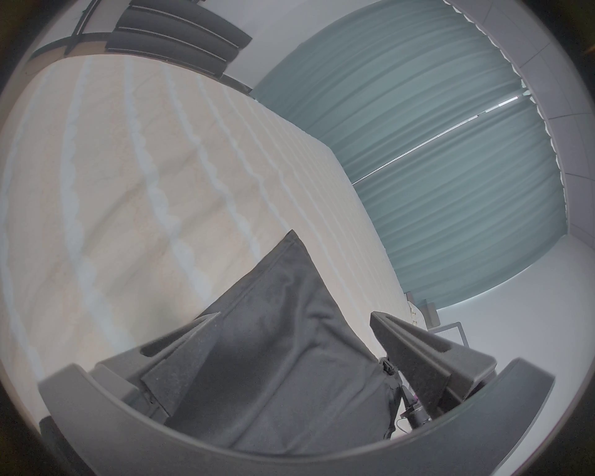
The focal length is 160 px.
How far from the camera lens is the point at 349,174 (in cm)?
141.8

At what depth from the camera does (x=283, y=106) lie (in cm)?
143.5

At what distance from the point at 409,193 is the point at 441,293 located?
1178 mm

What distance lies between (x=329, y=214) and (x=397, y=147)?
4.242ft

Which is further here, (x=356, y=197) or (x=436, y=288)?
(x=436, y=288)

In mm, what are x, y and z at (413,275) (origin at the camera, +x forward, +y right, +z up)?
(1452, 1231, -400)

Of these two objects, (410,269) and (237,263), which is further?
(410,269)

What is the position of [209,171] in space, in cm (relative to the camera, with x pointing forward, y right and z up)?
(17.3, -10.7, 8.2)

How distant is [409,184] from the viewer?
47.57 inches

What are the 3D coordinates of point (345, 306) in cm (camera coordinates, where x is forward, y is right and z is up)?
(28.9, 9.1, -13.2)

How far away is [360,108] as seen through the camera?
1156 mm

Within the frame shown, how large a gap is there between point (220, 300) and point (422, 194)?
5.396 ft

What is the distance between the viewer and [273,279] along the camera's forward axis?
18.0 centimetres

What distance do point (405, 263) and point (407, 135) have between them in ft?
3.994

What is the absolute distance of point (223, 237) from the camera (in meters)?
0.157

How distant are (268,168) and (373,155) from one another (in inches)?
54.10

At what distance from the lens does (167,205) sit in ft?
0.393

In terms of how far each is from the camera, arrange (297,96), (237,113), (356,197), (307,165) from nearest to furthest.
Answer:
(237,113)
(307,165)
(356,197)
(297,96)

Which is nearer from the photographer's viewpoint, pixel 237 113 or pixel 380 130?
pixel 237 113

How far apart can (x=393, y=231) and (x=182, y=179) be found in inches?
64.93

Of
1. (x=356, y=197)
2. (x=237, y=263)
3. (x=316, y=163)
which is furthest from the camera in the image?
(x=356, y=197)

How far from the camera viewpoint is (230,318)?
12.4cm

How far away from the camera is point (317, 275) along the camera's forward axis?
245mm
